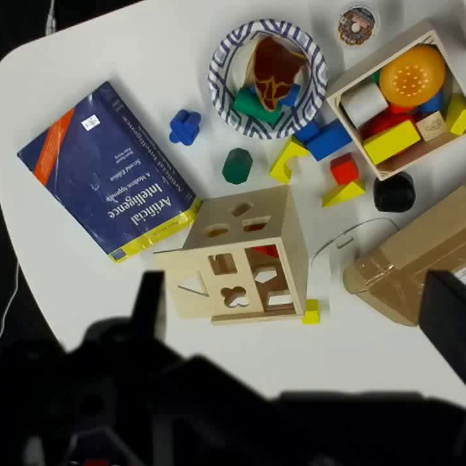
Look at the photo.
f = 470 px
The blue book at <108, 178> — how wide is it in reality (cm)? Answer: 23.6 centimetres
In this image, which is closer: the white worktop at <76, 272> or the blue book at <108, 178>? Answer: the blue book
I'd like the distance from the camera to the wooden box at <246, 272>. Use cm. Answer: 65.9 centimetres
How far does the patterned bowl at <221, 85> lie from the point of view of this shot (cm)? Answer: 63.7 centimetres
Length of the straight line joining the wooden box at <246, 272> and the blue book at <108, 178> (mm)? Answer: 255 millimetres
